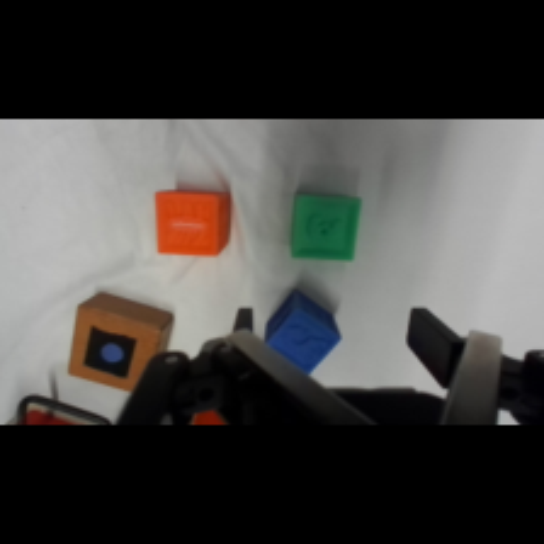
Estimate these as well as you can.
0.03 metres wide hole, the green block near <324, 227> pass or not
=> Nope
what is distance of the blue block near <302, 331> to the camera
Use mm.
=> 284 millimetres
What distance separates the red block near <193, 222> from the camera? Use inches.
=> 10.1 inches
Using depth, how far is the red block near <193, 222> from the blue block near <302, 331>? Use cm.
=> 14.3 centimetres
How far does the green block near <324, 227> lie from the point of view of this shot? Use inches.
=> 10.2 inches
